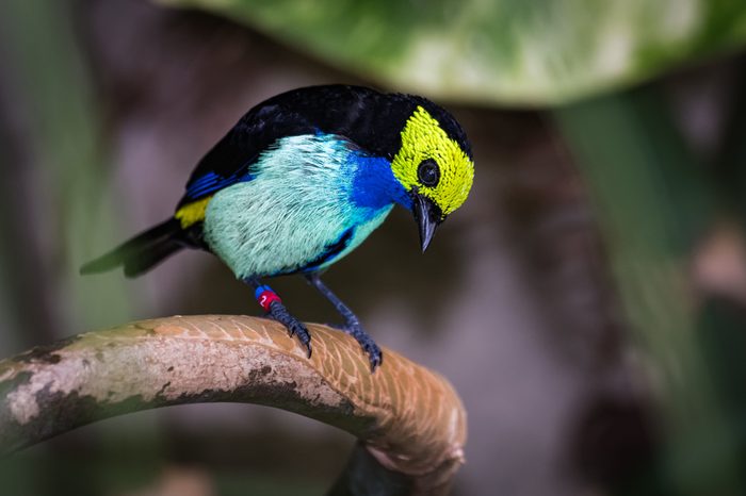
Q1. Give me the range from the camera to the bird.
A1. The camera sees the bird at a depth of 47.8 centimeters.

Q2. Check: the spot at pixel column 298, row 108 nearer than 22 centimeters to camera? (Y/N)
A2. N

Q3. Work out how far the spot at pixel column 291, row 181 is from the camera's viewpoint.
A3. The depth at the spot at pixel column 291, row 181 is 47.7 centimeters.

Q4. Seen from the camera, which is farther off, the spot at pixel column 162, row 386 or the spot at pixel column 517, row 0?
A4. Comparing how far the spot at pixel column 162, row 386 and the spot at pixel column 517, row 0 are from the camera, the farther is the spot at pixel column 517, row 0.

Q5. Could you tell me how far apart the spot at pixel column 298, row 108 and the bird at column 310, row 193 really are?
A5. The vector from the spot at pixel column 298, row 108 to the bird at column 310, row 193 has a length of 2.9 centimeters.

